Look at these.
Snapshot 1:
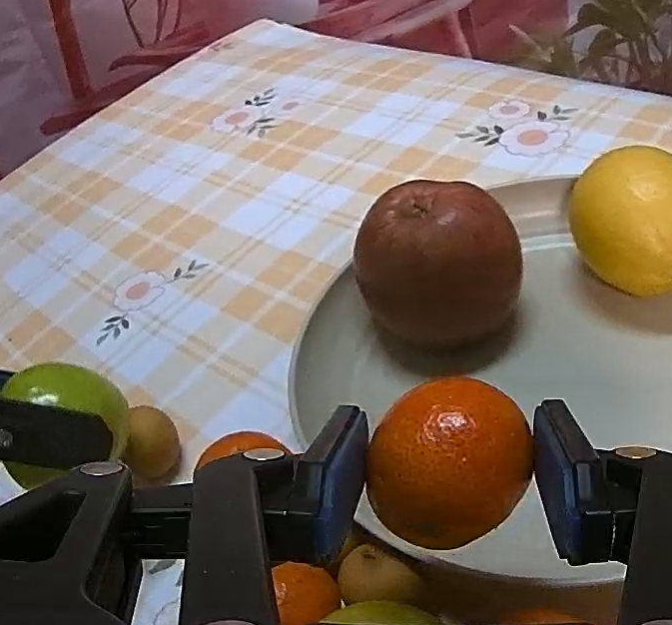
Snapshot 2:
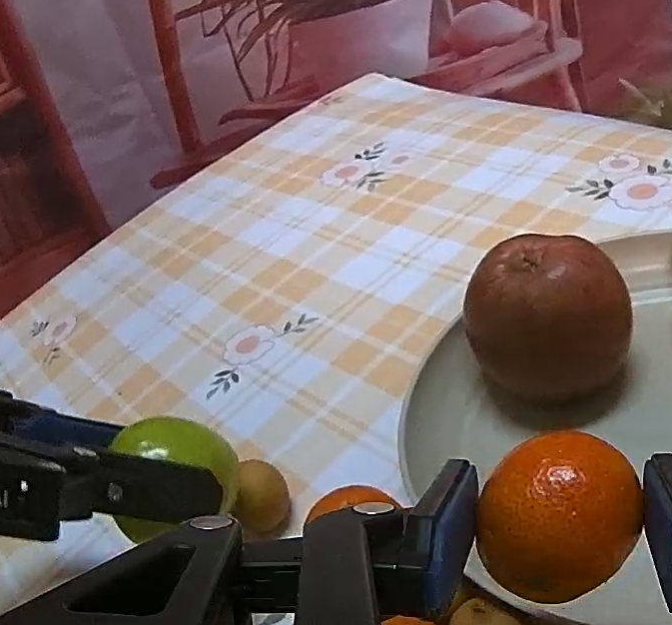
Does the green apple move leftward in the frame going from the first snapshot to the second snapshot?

no

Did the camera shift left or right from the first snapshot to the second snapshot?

left

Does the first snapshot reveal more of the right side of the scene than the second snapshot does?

yes

